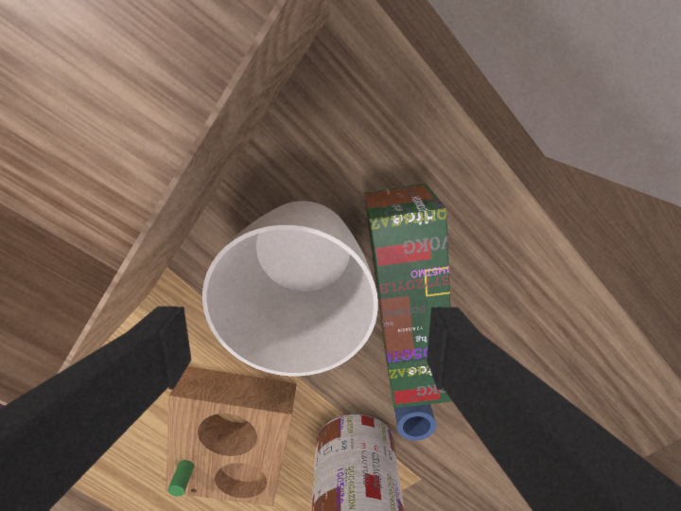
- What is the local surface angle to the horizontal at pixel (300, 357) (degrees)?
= 85
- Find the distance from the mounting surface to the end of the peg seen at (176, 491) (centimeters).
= 2.3
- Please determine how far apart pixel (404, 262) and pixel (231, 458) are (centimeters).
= 23.9
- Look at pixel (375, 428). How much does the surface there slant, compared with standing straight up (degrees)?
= 0
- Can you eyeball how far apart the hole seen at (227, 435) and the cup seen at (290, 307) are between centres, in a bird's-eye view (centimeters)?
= 16.9
